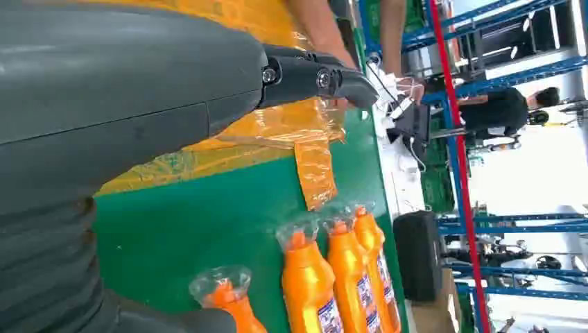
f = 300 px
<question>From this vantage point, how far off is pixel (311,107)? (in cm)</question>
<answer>54.7 cm</answer>
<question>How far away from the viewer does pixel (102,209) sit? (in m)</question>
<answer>0.244 m</answer>
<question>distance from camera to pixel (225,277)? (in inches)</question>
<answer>12.1 in</answer>
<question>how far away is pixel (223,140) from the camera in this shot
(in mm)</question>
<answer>344 mm</answer>
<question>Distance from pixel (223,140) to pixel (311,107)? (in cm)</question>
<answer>24.4 cm</answer>
